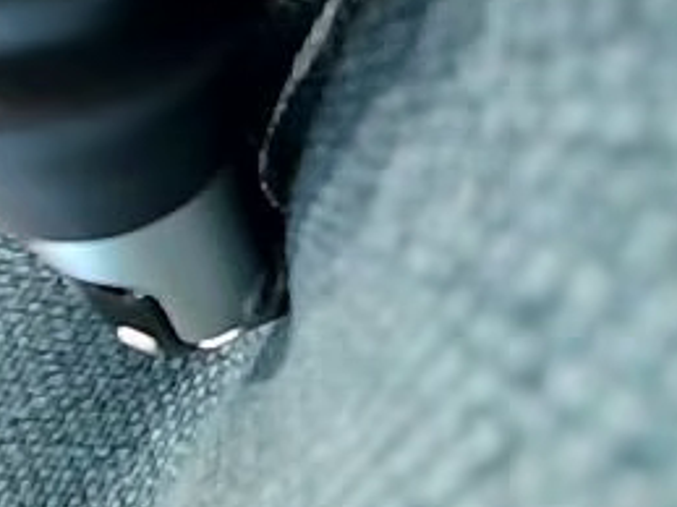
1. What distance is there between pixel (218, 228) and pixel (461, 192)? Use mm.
My estimate is 32 millimetres.
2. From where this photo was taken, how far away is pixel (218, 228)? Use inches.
About 3.5 inches.
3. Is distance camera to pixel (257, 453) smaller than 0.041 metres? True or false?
False.
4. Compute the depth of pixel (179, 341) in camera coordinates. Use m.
It's roughly 0.098 metres from the lens.
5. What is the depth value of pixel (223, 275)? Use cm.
9.2 centimetres.
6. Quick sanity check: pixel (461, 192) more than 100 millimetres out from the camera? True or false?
False.
